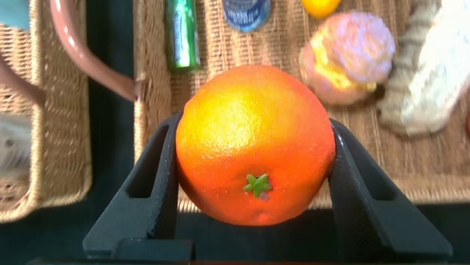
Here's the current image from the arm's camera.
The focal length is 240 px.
Provide the 3D position vector of the green tube in the camera's frame, axes x right, y up, z backward, in millimeters.
Answer:
(-51, 107, -236)
